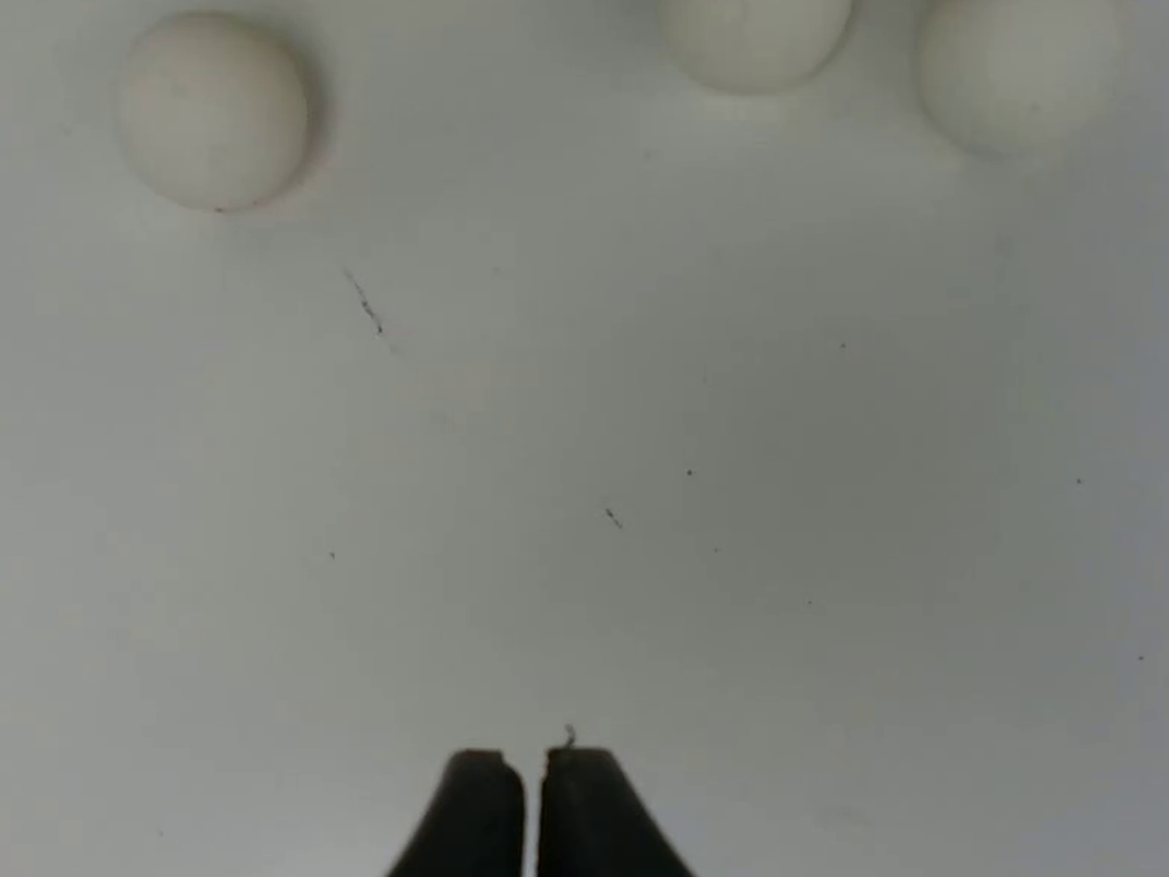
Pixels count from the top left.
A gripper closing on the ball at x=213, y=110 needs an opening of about 0.038 meters.
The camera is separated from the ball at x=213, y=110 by 0.270 meters.
